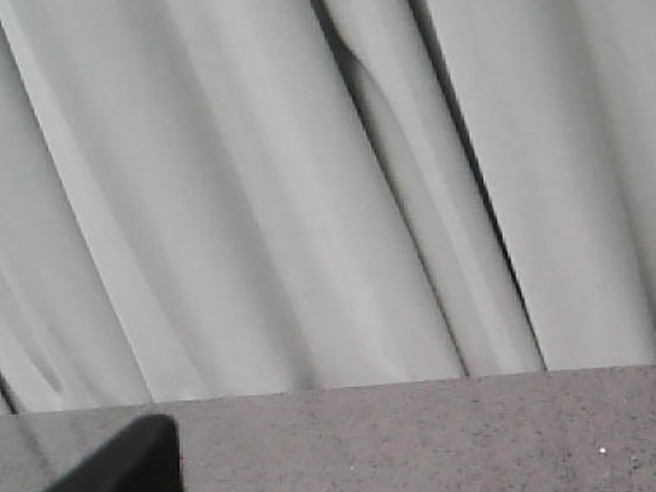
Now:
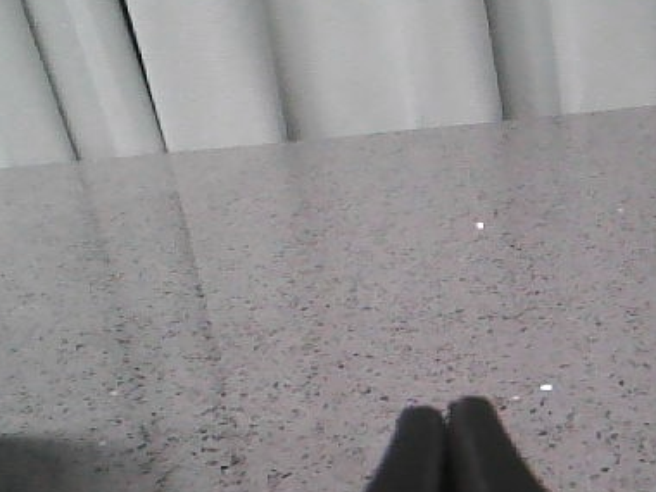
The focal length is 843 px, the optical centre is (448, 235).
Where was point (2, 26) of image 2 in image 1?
[401, 269]
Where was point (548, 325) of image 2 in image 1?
out of view
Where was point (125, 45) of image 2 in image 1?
[505, 280]
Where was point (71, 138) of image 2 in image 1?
[459, 355]
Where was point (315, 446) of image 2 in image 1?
out of view
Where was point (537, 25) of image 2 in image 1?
out of view
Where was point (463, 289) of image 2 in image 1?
out of view
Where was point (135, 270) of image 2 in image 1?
out of view
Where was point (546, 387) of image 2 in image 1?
out of view
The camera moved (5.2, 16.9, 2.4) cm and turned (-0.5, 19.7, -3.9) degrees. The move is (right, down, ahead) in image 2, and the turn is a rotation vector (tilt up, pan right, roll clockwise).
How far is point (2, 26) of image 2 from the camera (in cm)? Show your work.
In image 1: (401, 269)
Lens distortion: small
Without the rotation = (401, 269) rotated by (0.5, -19.7, 3.9) degrees = (90, 250)
Parallax in y = 250 - 26 = 224 px
Pixels from centre = 250 - 235 = 15 px
Depth = (focal length * move down - pixels from centre * move ahead) / parallax = (843 * 16.9 - 15 * 2.4) / 224 = (14246.7 - 36) / 224 = 14210.7 / 224 = 63.4 cm
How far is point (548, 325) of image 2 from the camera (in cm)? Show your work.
In image 1: out of view, so can't triangulate
Depth ≈ 33.5 cm
